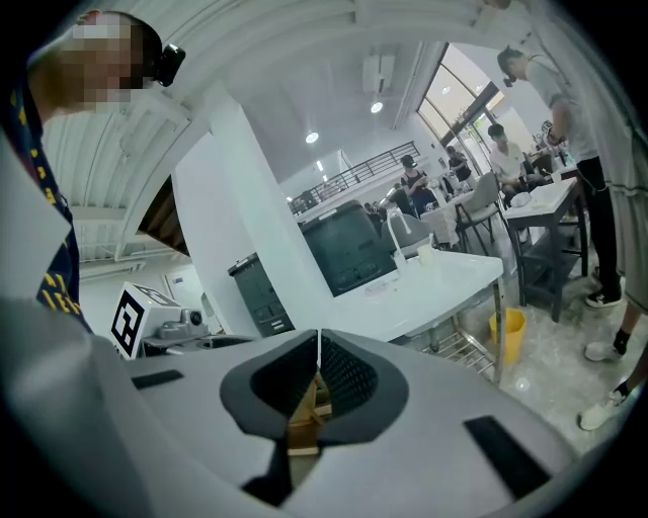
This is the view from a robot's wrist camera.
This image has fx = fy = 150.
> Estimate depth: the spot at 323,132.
4.575 meters
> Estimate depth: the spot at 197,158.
1.138 meters
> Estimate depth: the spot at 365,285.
0.876 meters
